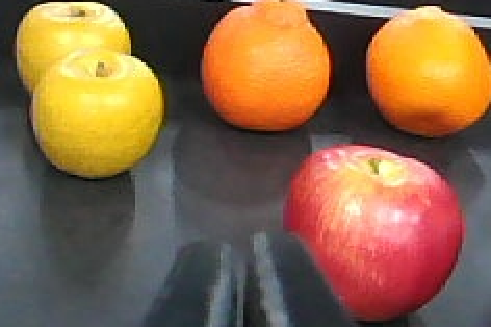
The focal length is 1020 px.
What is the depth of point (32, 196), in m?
0.62
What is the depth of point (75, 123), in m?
0.62
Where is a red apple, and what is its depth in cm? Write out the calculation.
Position in the image: (379, 219)
Edge pixels: (325, 149), (433, 294)
Apparent size = sqrt((433 - 325)^2 + (294 - 149)^2) = 181 px
Physical size: about 9.5 cm
Depth = focal length * physical size / apparent size = 1020 * 9.5 / 181 = 53.5 cm
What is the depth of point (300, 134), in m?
0.75
